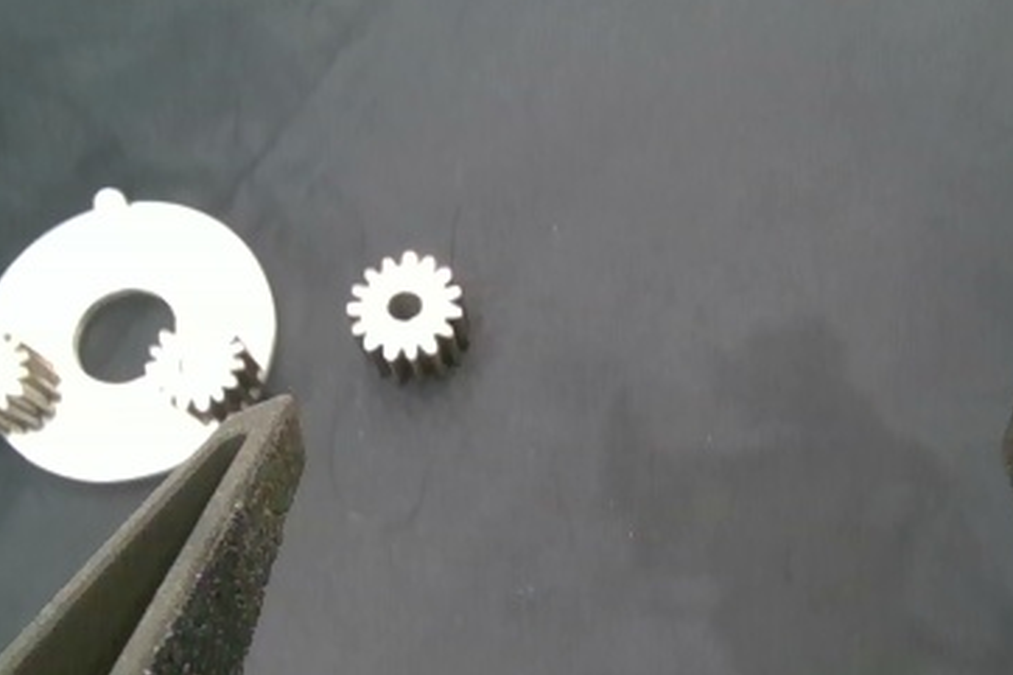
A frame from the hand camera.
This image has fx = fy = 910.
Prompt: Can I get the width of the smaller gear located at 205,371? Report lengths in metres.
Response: 0.047

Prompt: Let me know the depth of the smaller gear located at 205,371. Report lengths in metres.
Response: 0.385

